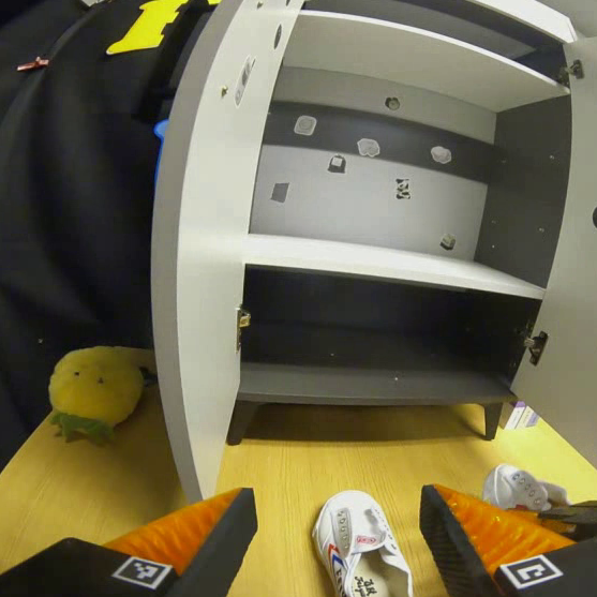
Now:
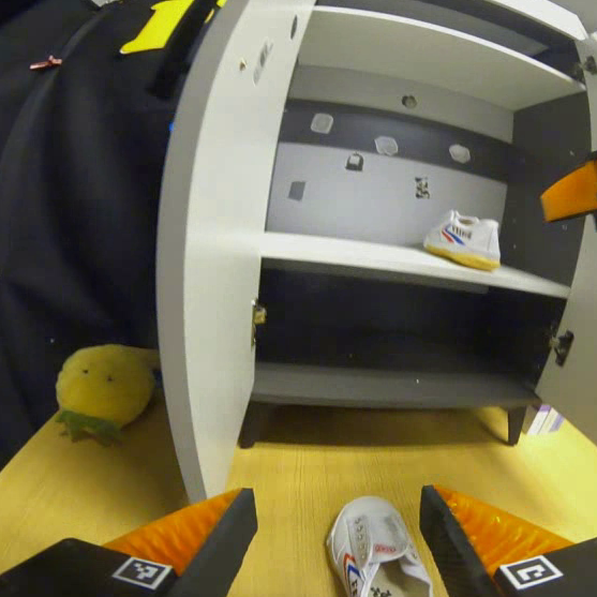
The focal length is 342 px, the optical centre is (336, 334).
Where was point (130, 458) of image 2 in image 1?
[123, 457]
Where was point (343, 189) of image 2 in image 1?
[325, 190]
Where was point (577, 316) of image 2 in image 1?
[551, 316]
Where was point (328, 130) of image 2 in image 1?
[311, 132]
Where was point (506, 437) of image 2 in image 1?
[484, 432]
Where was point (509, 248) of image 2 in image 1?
[488, 248]
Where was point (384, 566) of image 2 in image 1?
[365, 556]
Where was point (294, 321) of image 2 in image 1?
[277, 322]
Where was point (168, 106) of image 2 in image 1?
[157, 110]
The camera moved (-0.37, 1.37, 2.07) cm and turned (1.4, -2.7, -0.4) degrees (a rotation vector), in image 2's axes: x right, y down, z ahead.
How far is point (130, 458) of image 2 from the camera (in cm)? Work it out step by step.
In image 1: (123, 457)
Lens distortion: too large to triangulate
Depth by eye ≈ 41.0 cm
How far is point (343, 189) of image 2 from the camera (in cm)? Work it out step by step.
In image 1: (325, 190)
Lens distortion: too large to triangulate
Depth by eye ≈ 60.4 cm
